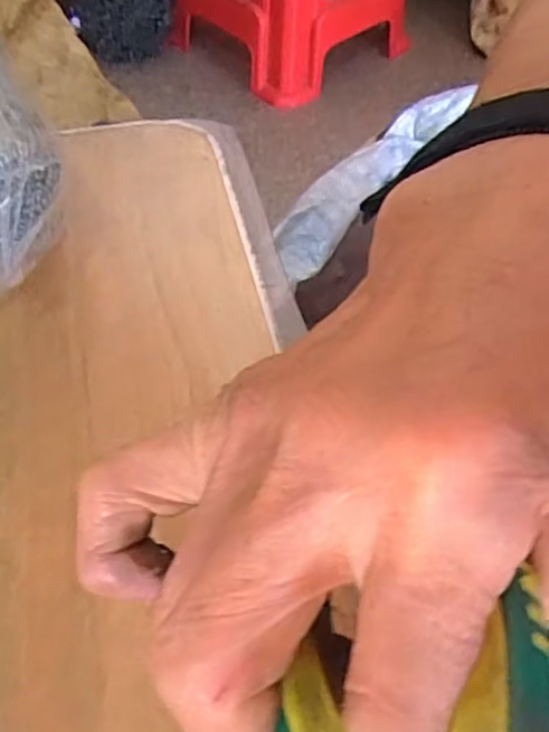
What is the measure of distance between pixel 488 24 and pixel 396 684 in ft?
5.893

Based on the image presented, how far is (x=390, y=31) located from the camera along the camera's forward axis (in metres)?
1.592

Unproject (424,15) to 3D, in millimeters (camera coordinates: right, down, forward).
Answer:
(346, -813, 1662)

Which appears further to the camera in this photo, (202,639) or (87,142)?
(87,142)

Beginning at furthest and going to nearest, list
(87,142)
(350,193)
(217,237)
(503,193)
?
(350,193), (87,142), (217,237), (503,193)

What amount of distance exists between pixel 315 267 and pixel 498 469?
46.1cm

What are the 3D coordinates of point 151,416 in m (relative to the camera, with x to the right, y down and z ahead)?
(-0.046, 0.019, 0.266)

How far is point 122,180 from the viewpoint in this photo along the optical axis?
35.2 cm

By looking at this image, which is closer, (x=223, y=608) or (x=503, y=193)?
(x=223, y=608)

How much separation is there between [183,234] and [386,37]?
1449 mm

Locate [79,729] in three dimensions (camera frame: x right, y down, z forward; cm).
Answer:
(-5.5, 10.3, 20.4)

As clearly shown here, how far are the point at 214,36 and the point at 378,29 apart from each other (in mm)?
357

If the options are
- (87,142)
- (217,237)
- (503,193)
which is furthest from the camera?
(87,142)

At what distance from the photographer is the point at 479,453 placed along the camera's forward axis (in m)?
0.112

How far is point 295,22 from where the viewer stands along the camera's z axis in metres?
1.463

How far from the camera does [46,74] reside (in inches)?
16.57

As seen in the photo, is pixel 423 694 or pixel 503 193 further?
pixel 503 193

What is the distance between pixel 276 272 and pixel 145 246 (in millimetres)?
62

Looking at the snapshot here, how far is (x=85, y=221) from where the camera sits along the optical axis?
0.332 m

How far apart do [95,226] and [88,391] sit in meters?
0.095

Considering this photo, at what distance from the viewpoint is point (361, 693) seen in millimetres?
117

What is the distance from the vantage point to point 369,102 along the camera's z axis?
1543mm

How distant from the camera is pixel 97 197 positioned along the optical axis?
34.2 centimetres
